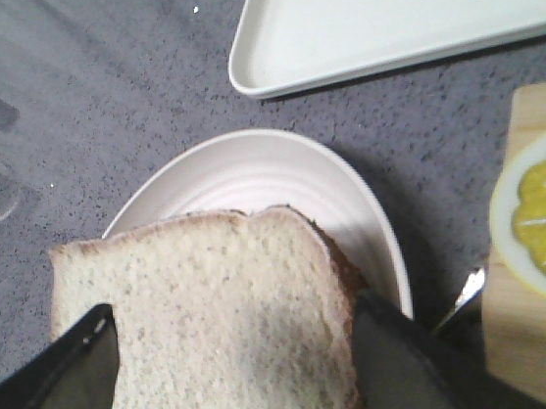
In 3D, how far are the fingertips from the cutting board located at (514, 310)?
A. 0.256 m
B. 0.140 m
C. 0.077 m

C.

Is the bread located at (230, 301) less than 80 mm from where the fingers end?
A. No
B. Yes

B.

